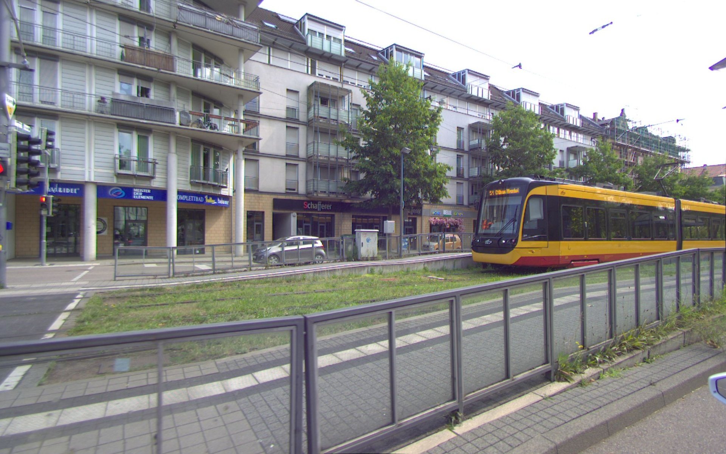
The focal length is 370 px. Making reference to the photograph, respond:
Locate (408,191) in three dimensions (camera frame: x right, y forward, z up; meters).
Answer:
(2.89, 25.19, 2.51)

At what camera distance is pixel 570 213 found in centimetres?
1858

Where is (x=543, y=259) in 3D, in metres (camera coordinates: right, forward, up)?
(6.40, 13.42, -1.04)

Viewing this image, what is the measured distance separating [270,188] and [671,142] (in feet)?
231

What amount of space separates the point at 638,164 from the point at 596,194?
150 feet

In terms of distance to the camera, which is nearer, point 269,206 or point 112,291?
point 112,291

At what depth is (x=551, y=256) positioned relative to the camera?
13.6m

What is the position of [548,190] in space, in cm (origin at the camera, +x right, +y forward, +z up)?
(666, 1355, 135)

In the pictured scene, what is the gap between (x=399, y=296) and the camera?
8.24 m

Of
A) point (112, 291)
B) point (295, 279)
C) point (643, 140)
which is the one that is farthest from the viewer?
point (643, 140)

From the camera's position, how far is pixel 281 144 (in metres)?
28.4

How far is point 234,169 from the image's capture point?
75.3 ft

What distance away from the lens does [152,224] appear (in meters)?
23.8

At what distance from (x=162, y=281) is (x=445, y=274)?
27.3 feet

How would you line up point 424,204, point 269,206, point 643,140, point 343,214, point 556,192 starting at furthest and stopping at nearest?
point 643,140, point 424,204, point 343,214, point 269,206, point 556,192

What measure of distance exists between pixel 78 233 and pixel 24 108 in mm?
7225

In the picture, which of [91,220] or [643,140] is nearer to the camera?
[91,220]

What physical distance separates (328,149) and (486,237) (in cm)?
1821

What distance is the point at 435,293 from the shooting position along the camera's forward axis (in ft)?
28.8

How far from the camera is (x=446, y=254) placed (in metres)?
14.9

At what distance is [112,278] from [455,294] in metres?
9.30

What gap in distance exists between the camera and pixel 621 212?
16581 mm
